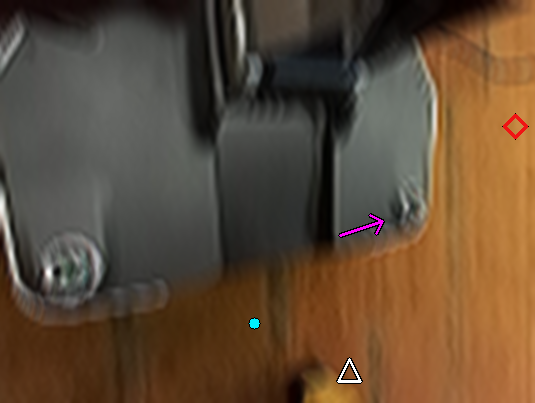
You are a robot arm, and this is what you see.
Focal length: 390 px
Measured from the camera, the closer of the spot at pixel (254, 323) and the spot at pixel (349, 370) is the spot at pixel (254, 323).
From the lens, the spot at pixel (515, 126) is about 129 cm away.
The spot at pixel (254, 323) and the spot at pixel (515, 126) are 111 cm apart.
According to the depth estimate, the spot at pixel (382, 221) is 64 cm from the camera.
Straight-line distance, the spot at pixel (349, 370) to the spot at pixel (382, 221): 52 cm.
